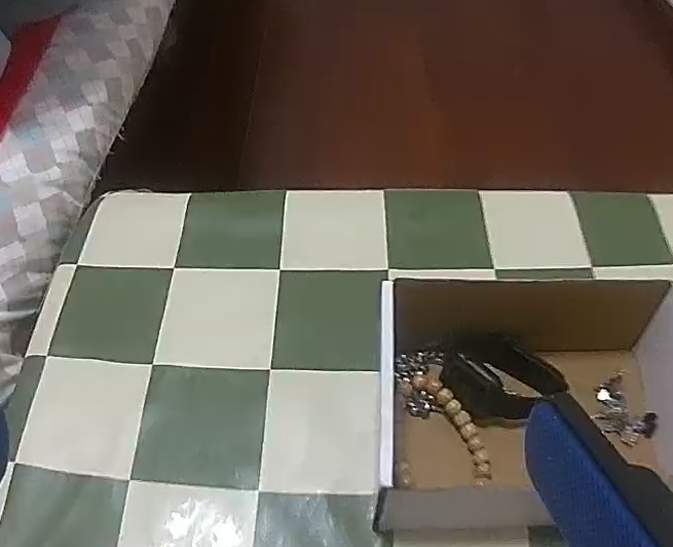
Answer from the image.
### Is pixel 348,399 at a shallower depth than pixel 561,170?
yes

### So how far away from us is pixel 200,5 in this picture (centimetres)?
159.4 centimetres

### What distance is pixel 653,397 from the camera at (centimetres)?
35.8 centimetres

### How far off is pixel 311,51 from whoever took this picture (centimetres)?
143.3 centimetres

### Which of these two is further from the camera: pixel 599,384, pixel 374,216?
pixel 374,216

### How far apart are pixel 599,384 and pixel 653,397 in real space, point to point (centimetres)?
3.8 centimetres

